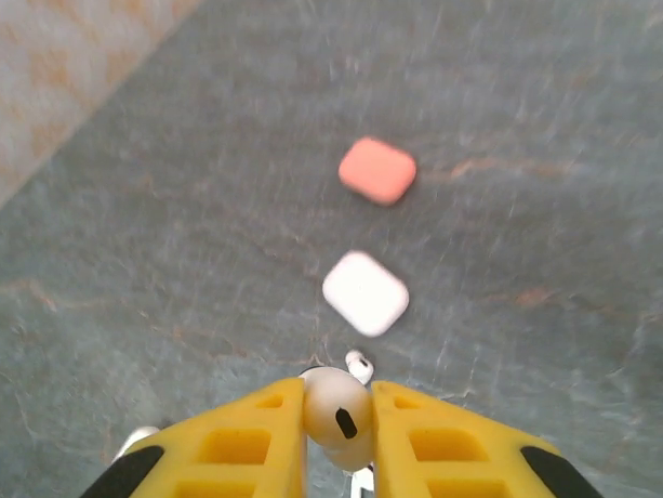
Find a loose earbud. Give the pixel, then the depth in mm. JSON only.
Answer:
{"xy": [358, 364], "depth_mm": 277}

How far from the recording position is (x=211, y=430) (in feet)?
0.230

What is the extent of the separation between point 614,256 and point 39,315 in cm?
48.8

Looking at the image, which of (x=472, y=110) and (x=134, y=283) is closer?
(x=472, y=110)

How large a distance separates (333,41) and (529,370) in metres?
0.368

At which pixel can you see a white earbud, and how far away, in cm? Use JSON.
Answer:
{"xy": [336, 418], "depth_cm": 8.4}

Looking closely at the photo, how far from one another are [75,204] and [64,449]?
0.832 feet

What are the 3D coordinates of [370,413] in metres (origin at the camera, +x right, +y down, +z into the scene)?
(0.008, 0.034, 0.088)

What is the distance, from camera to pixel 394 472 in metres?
0.059

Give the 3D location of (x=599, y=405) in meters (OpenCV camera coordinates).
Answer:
(0.152, 0.089, 0.236)

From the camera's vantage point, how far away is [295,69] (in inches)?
17.38

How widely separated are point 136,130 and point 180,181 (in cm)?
11.7

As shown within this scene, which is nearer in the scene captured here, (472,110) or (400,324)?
(400,324)

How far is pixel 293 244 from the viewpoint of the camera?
13.76 inches

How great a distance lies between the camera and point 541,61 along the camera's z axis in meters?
0.347

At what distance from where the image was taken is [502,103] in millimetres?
342

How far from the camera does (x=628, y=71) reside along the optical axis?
0.318m

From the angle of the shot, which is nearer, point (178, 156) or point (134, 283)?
point (134, 283)

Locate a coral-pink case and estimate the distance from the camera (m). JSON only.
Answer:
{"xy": [376, 170], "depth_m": 0.329}

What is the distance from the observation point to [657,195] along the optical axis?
273 mm
